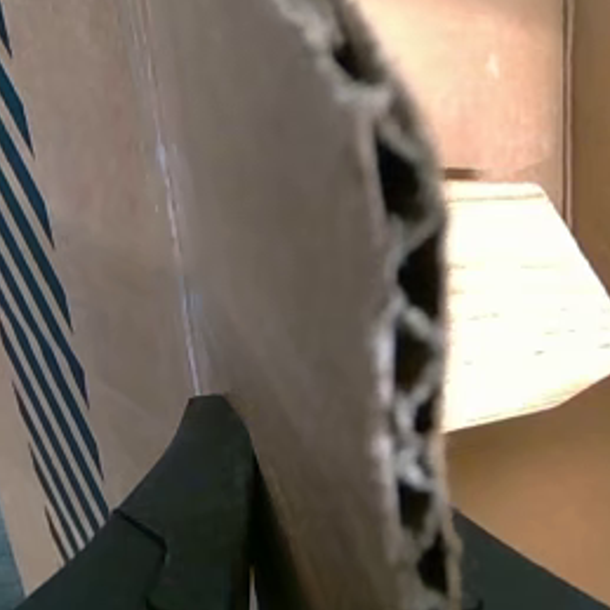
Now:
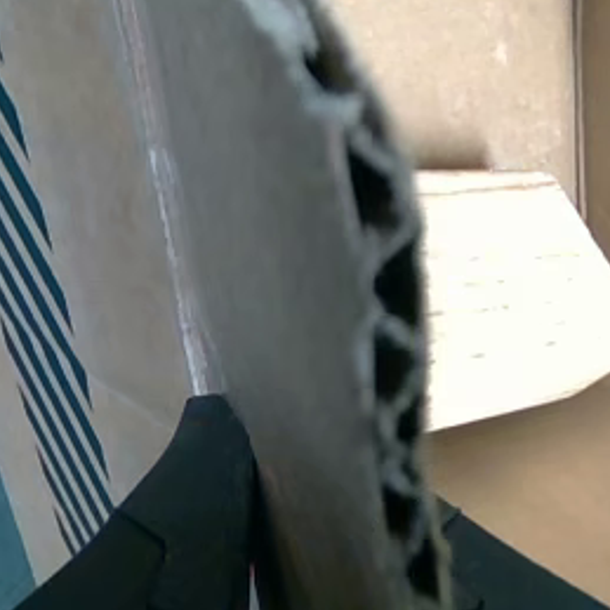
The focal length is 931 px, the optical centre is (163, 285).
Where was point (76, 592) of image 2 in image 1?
on the gripper
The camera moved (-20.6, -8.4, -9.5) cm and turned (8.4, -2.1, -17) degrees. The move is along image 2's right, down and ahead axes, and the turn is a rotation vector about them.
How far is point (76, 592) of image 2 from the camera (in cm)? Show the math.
Same point in image 1: it moves with the camera, so can't triangulate
Depth ≈ 6.1 cm
